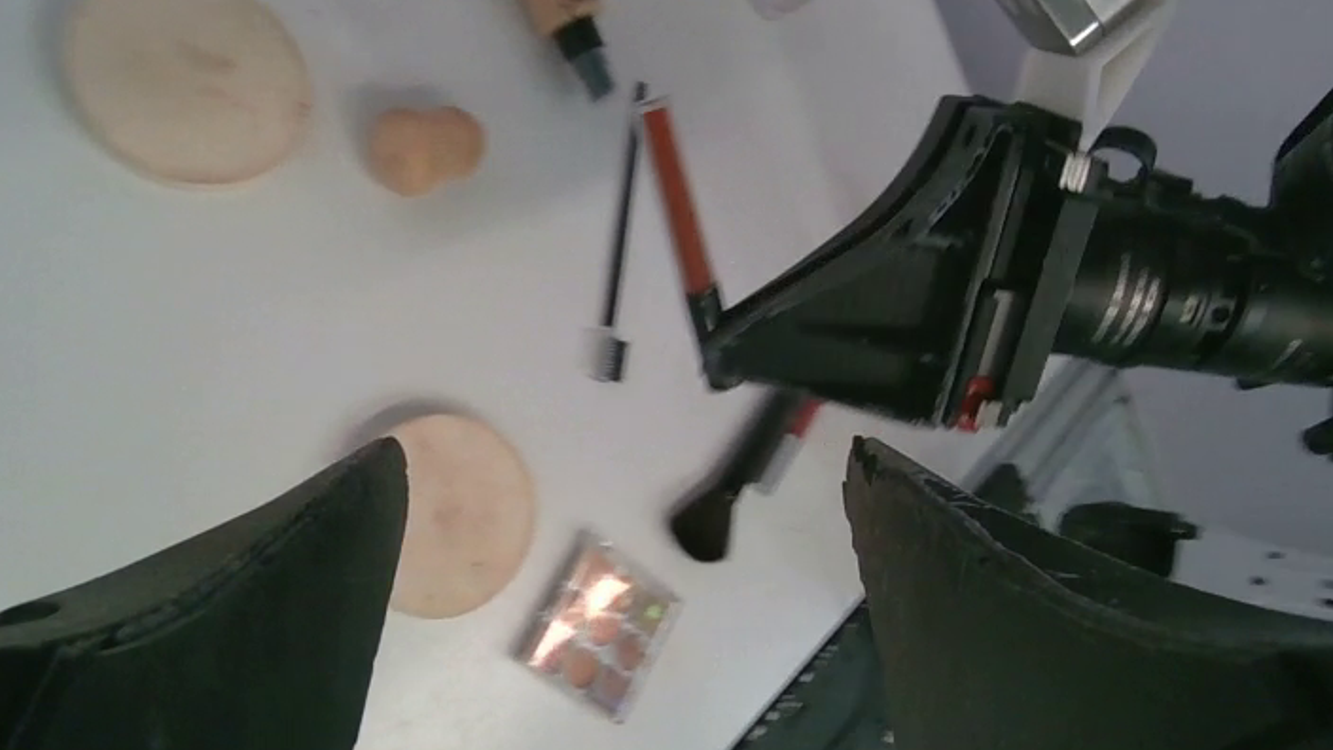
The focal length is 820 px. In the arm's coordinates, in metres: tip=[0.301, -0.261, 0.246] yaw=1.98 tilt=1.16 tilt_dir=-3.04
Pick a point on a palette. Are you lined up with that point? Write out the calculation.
Palette: pixel (591, 642)
Spot straight below the gripper: (314, 484)
Gap right in the picture ≈ 0.136 m
Gap up in the picture ≈ -0.076 m
Picture right, in the arm's axes = (cos(yaw), sin(yaw)) = (cos(1.98), sin(1.98)) = (-0.398, 0.917)
Picture up, in the arm's axes = (-sin(yaw), cos(yaw)) = (-0.917, -0.398)
Move = gap right × picture right + gap up × picture up = 0.136 × (-0.398, 0.917) + (-0.076) × (-0.917, -0.398) = (0.016, 0.155) m
Goal = tip + move = (0.301, -0.261) + (0.016, 0.155) = (0.317, -0.106) m
Distance to move = √(0.016² + 0.155²) = 0.156 m
Lined up (within 0.02 m)? 0.156 ≥ 0.02, so no
